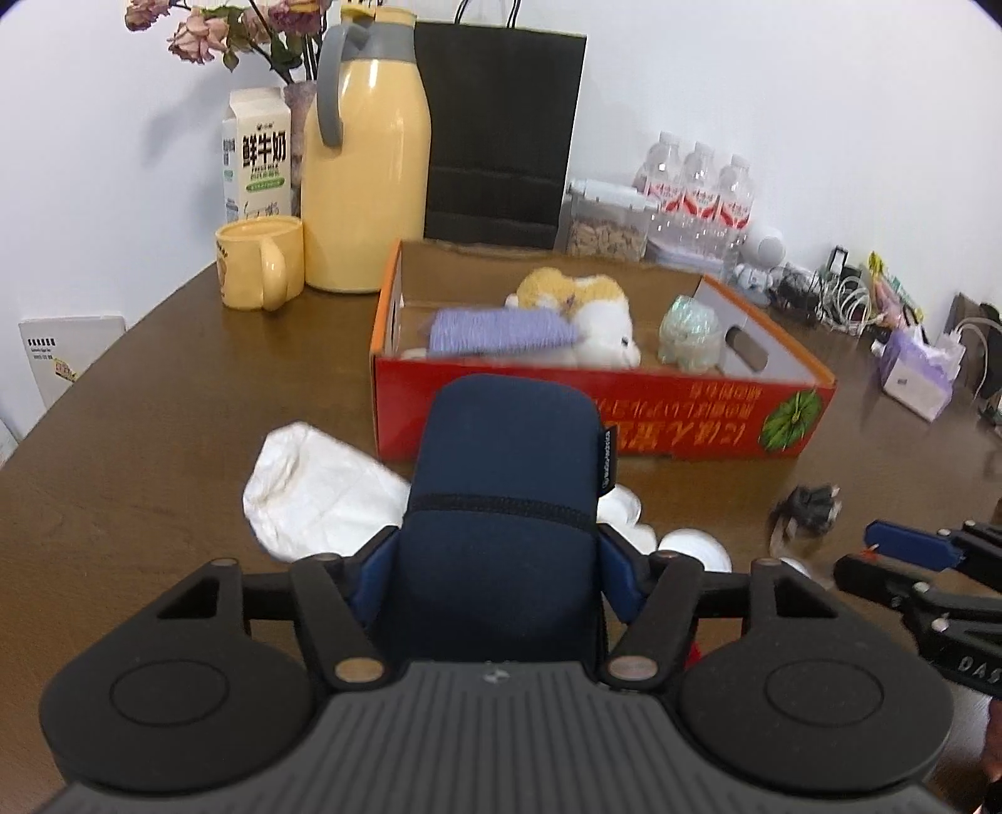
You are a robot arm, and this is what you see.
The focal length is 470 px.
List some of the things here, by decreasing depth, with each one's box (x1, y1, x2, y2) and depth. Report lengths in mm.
- clear plastic water bottle: [678, 142, 719, 255]; 614 mm
- clear plastic water bottle: [713, 155, 755, 271]; 601 mm
- clear plastic water bottle: [633, 131, 678, 194]; 593 mm
- clear plastic water bottle: [644, 133, 684, 246]; 592 mm
- clear plastic food container: [566, 180, 656, 262]; 546 mm
- black paper bag: [415, 23, 586, 249]; 476 mm
- white milk carton: [222, 88, 291, 222]; 408 mm
- yellow mug: [215, 215, 304, 311]; 382 mm
- plush toy dog: [506, 267, 641, 369]; 378 mm
- yellow thermos jug: [301, 6, 431, 292]; 372 mm
- purple cloth: [429, 308, 578, 356]; 312 mm
- red cardboard box: [371, 242, 836, 460]; 274 mm

